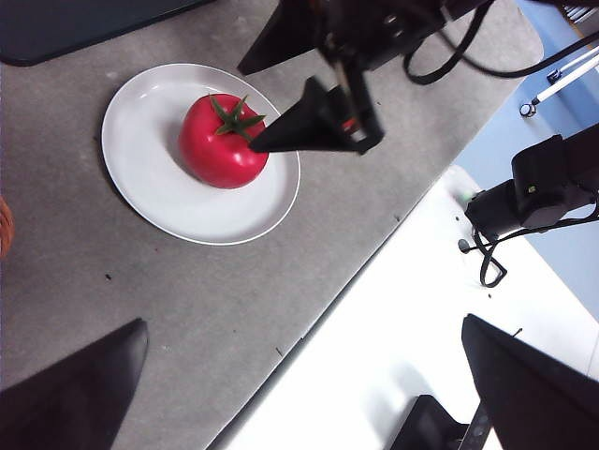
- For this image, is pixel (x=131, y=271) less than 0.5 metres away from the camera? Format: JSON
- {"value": true}
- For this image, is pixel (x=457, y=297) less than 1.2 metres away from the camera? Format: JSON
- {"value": true}
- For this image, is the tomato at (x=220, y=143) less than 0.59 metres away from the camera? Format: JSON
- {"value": true}
